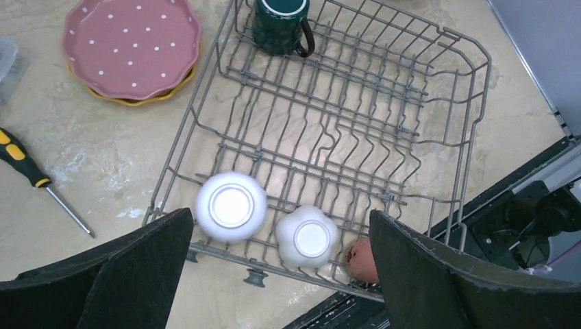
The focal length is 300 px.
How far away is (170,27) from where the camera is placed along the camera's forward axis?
1.495 feet

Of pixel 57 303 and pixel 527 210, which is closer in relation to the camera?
pixel 57 303

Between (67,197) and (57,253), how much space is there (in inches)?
3.04

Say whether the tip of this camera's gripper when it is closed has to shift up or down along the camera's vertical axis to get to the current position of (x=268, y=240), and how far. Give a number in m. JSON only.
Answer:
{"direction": "down", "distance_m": 0.092}

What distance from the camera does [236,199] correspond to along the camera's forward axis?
0.406 meters

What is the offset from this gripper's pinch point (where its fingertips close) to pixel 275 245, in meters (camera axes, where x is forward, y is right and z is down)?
(0.311, -0.022, 0.100)

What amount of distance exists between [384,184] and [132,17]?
1.611 feet

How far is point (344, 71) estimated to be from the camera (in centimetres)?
54.1

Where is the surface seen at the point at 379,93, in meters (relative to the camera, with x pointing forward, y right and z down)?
(0.549, 0.158, -0.134)

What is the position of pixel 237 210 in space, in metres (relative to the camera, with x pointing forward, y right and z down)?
(0.404, -0.078, 0.060)

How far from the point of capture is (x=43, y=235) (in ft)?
1.322

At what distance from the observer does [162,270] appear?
0.371 feet

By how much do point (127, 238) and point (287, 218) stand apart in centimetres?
35.6

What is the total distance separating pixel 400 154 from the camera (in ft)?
1.763

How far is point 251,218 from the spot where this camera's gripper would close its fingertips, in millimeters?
270

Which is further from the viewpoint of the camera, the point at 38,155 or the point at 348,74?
the point at 348,74

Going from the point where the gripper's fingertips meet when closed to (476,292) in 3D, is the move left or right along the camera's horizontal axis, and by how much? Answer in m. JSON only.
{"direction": "right", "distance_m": 0.046}

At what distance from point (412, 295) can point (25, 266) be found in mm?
508

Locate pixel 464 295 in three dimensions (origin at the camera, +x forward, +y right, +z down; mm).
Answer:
(66, 38, 29)

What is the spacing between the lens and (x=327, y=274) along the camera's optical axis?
1.554 feet

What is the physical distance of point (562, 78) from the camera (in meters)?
0.640

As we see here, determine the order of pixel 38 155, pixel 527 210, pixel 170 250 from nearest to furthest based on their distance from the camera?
pixel 170 250 → pixel 38 155 → pixel 527 210

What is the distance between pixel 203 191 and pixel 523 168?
61.6 centimetres

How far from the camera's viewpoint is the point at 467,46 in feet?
2.024

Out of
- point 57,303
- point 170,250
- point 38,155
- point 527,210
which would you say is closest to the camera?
point 57,303

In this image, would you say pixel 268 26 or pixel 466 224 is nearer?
pixel 268 26

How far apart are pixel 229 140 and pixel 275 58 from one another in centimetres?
16.9
